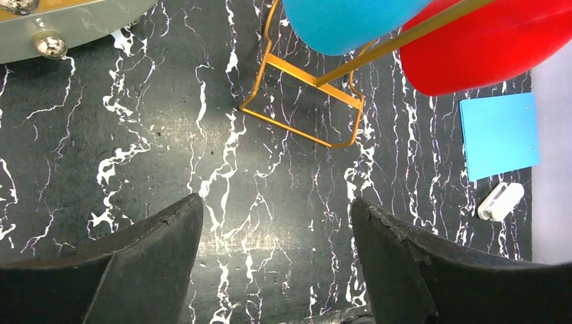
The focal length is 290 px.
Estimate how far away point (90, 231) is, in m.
0.302
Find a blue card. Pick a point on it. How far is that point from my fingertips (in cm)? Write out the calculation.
Where the fingertips would meet: pixel (276, 199), depth ≈ 14.9 cm
Blue card: pixel (497, 117), depth ≈ 60.4 cm
Ahead = object depth - fingertip depth = 60.4 - 14.9 = 45.5 cm
Right of the fingertips ≈ 45.7 cm
Down from the fingertips ≈ -11.6 cm
Straight-line distance = √(ahead² + right² + down²) = √(45.5² + 45.7² + (-11.6)²) = 65.5 cm
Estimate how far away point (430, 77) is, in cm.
24.8
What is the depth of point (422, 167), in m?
0.515
